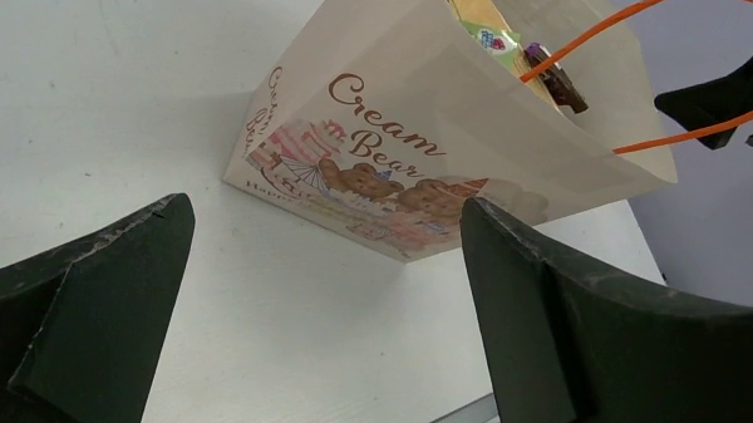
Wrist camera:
What distance separates the bag at pixel <385, 121> from the camera?
(A) 31.5 cm
(B) 14.7 cm
-> A
to reach the bag at pixel <385, 121> do the jaws go right?
(A) No
(B) Yes
-> B
